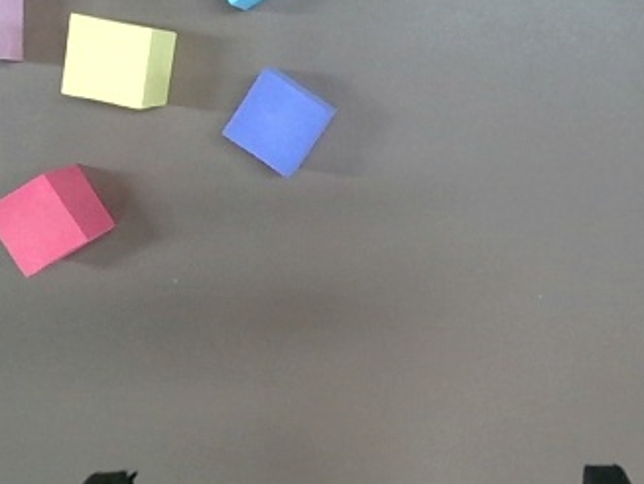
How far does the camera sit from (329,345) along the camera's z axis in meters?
0.673

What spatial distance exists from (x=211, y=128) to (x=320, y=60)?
0.107 meters

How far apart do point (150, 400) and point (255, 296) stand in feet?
0.450

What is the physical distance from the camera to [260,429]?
0.699 m

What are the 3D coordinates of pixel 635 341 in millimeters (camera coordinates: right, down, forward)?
(271, 87, 639)

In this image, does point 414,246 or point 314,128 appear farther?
point 414,246

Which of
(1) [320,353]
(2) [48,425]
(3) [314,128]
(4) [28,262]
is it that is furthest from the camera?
(2) [48,425]

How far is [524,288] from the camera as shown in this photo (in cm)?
64.0

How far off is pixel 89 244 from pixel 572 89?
0.427 m

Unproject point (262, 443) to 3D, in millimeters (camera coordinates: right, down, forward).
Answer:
(-51, 180, 702)

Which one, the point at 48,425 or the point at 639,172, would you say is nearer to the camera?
the point at 639,172

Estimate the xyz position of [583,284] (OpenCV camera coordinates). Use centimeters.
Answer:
(22.4, 3.7, 63.3)

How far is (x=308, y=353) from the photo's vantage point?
0.677 meters

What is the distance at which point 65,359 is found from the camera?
70.5 centimetres

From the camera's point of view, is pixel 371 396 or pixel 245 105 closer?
pixel 245 105

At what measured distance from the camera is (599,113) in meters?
0.599

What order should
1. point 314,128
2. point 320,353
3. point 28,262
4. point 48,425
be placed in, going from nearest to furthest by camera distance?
point 314,128 < point 28,262 < point 320,353 < point 48,425

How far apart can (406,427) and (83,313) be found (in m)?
0.300

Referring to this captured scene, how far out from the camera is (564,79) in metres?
0.597

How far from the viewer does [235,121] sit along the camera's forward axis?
1.895ft

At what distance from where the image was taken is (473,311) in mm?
651

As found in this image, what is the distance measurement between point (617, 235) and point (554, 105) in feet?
0.404

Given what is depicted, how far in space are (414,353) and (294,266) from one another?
129mm
